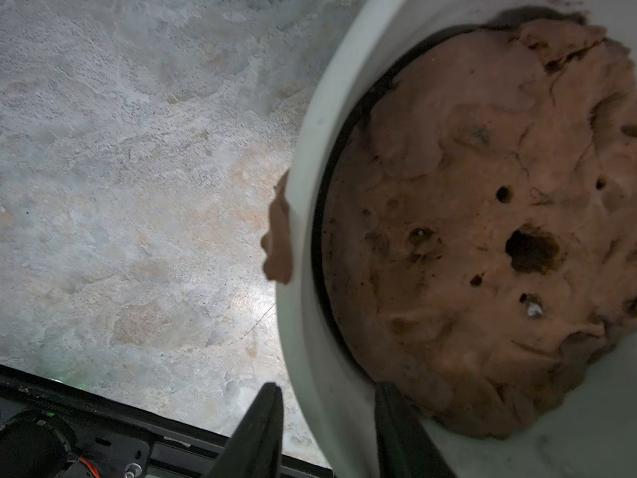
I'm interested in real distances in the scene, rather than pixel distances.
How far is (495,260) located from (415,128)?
67 millimetres

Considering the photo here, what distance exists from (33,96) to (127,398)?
0.26m

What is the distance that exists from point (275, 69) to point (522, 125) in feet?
0.59

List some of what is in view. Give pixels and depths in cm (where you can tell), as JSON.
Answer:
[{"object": "brown mound", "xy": [488, 186], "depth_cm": 11.3}, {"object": "ceramic pot", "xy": [306, 165]}]

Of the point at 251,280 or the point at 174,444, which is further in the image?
the point at 174,444

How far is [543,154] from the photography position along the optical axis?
0.364 feet

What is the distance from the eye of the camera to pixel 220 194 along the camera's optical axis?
0.766 feet

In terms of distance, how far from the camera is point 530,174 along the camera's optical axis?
11.3 centimetres

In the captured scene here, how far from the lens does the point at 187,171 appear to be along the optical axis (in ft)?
0.76

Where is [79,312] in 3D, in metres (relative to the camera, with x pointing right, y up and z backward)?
(-0.219, -0.063, -0.254)

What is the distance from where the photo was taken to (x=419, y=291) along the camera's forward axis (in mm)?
123

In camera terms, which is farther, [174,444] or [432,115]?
[174,444]

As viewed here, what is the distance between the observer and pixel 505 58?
0.10m

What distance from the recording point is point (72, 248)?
0.799ft

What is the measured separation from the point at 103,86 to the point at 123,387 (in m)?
0.25

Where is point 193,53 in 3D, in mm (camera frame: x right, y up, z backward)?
(-97, 136, -215)

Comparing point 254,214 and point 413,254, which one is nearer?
point 413,254

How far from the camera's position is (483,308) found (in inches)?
4.86
